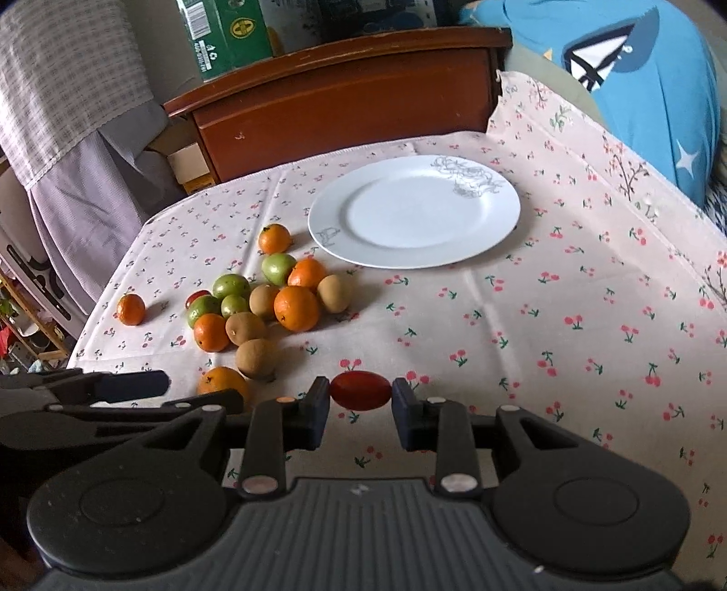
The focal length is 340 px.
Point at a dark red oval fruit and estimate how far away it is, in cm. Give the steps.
Position in the image: (357, 390)
Edge pixels: (360, 371), (360, 411)
Size in the image = 411 − 371 = 40 px
Actual size ≈ 1.6 cm
Distance from the camera = focal length × actual size / size in the image = 340 × 1.6 / 40 = 13.6 cm
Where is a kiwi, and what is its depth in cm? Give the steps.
Position in the image: (243, 327)
Edge pixels: (226, 333), (263, 320)
Size in the image = √((263 − 226)² + (333 − 320)²) = 39 px
Actual size ≈ 2.8 cm
Distance from the camera = focal length × actual size / size in the image = 340 × 2.8 / 39 = 24.4 cm
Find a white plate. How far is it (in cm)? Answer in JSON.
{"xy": [410, 212], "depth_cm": 31.4}
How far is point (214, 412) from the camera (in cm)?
8.5
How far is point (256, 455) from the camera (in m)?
0.066
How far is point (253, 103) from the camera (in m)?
0.395
